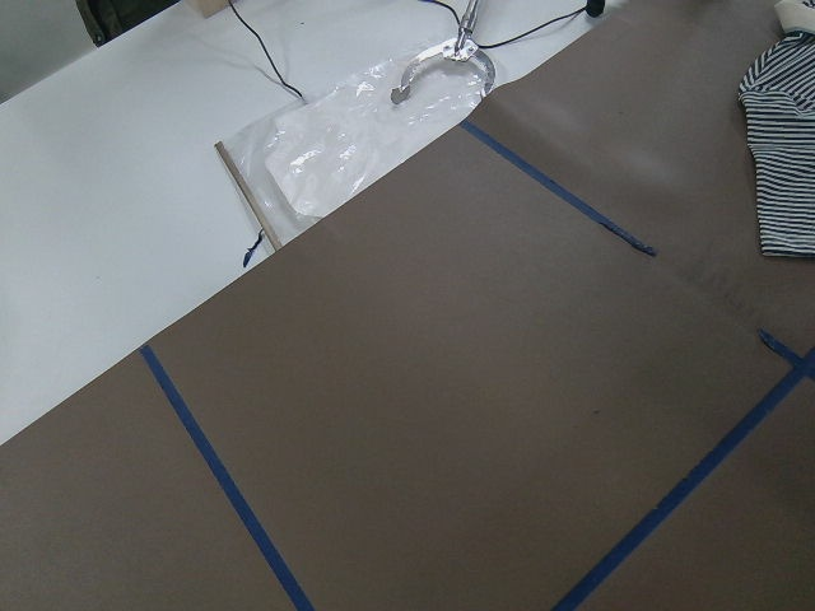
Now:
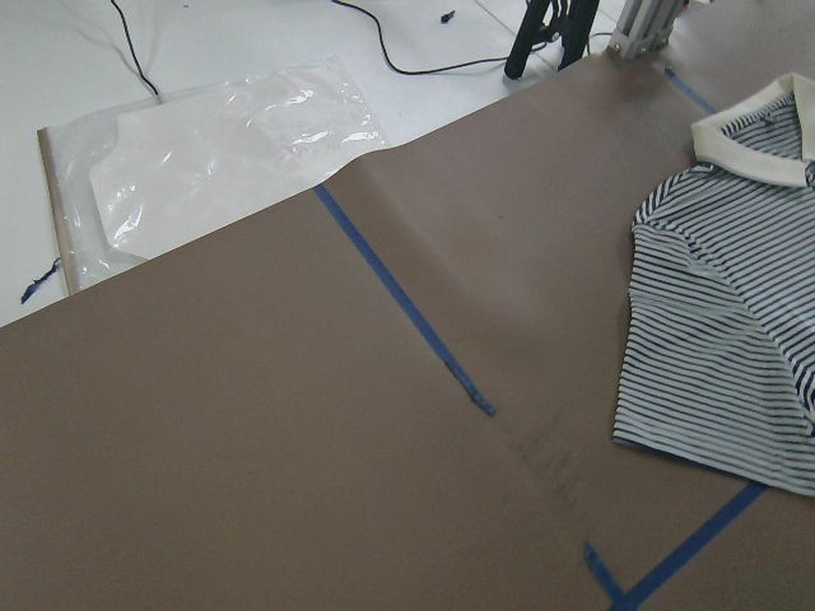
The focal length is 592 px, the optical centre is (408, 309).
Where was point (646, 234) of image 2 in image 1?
[753, 98]
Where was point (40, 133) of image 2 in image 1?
[217, 146]
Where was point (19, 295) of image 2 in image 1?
[241, 262]
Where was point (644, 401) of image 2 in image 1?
[783, 222]
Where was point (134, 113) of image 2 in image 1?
[286, 115]
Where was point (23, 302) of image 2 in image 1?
[245, 265]
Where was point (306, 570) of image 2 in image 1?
[534, 382]
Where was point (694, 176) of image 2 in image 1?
[786, 45]
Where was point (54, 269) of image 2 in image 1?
[260, 238]
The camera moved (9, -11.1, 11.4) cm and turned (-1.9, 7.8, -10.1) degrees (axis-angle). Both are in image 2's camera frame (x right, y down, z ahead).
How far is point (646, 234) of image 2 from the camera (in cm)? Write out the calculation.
In image 1: (753, 98)
Lens distortion: small
Without the rotation = (753, 98) rotated by (1.9, -7.8, 10.1) degrees = (686, 145)
Parallax in y = 145 − 234 = -89 px
Pixels from centre = 145 − 309 = -164 px
Depth = (focal length × move down − pixels from centre × move ahead) ÷ parallax = (592 × (-11.1) − (-164) × 11.4) ÷ (-89) = (-6571.2 − (-1869.6)) ÷ (-89) = -4701.6 ÷ (-89) = 52.8 cm
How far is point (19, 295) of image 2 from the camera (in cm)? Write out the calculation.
In image 1: (241, 262)
Lens distortion: small
Without the rotation = (241, 262) rotated by (1.9, -7.8, 10.1) degrees = (163, 202)
Parallax in x = 163 − 19 = 144 px
Pixels from centre = 163 − 408 = -245 px
Depth = (focal length × move right − pixels from centre × move ahead) ÷ parallax = (592 × 9 − (-245) × 11.4) ÷ 144 = (5328 − (-2793)) ÷ 144 = 8121 ÷ 144 = 56.4 cm
